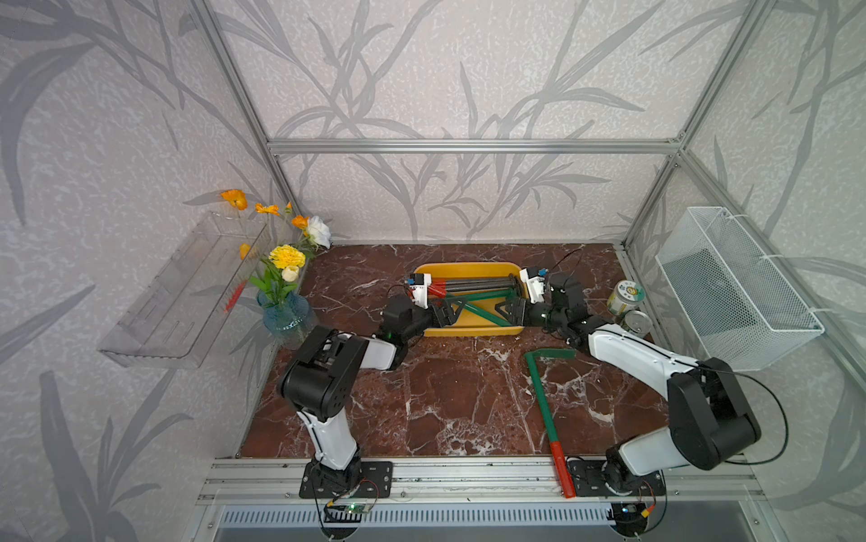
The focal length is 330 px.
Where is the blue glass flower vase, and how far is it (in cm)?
(285, 316), 89.1 cm
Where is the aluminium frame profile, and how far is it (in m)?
(277, 147), 0.950 m
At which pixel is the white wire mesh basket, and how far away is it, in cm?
(756, 327), 60.8 cm
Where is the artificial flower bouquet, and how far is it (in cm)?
(288, 255), 77.2 cm
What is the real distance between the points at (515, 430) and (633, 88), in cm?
93.1
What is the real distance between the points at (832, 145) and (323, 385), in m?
0.971
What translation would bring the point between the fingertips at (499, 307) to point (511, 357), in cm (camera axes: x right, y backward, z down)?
4.4, -8.1, 15.2
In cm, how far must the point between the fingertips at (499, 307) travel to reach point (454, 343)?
20.1
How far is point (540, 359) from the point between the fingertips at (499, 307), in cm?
21.1
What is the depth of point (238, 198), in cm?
83.7
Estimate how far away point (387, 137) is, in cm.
96.3
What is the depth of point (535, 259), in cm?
119.2
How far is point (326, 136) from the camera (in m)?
0.959
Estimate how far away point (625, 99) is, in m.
0.889
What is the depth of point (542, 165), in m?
1.043
